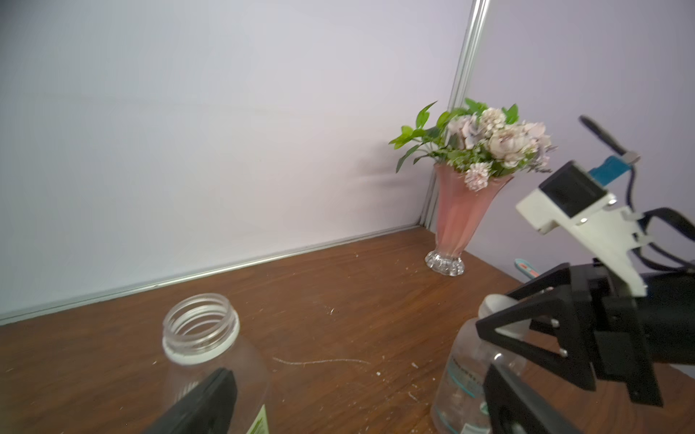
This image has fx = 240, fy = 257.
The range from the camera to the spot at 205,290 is 18 inches.
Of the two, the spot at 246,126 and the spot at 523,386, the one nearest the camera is the spot at 523,386.
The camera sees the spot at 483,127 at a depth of 15 inches.
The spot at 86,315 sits 15 inches from the camera.
